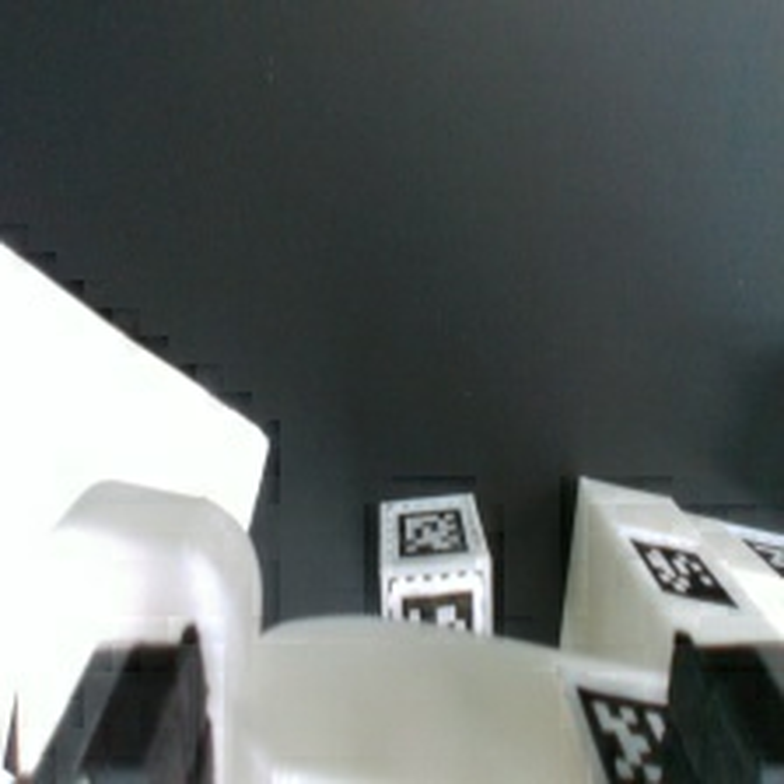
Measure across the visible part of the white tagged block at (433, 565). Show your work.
True span ≈ 2.9 cm
Endpoints: (383, 569), (488, 562)
Apparent span = sqrt((488 - 383)^2 + (569 - 562)^2) = 105 px
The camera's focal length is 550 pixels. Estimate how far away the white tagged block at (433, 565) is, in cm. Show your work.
Depth = focal length * true span / apparent span = 550 * 2.9 / 105 = 15.2 cm
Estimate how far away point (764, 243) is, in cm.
17.2
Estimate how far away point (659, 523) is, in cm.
14.2
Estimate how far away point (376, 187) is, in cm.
16.6
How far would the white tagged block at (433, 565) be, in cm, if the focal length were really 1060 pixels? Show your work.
Depth = focal length * true span / apparent span = 1060 * 2.9 / 105 = 29.3 cm
